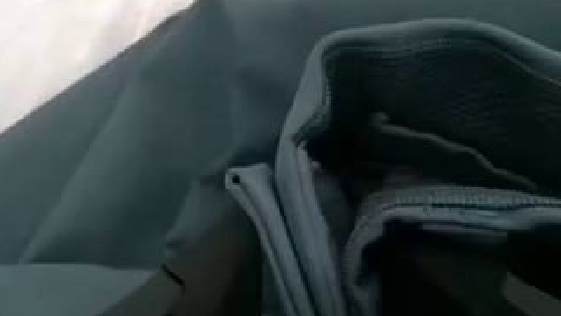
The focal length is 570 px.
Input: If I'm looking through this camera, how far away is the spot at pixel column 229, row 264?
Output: approximately 7.8 centimeters
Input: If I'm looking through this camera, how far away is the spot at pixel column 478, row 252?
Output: approximately 8.3 centimeters
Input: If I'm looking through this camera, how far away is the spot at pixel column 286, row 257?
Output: approximately 9.1 centimeters
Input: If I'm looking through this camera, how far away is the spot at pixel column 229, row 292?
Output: approximately 7.4 centimeters
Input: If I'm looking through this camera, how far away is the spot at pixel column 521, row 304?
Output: approximately 6.8 centimeters
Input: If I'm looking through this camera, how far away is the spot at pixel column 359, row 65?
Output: approximately 10.0 centimeters
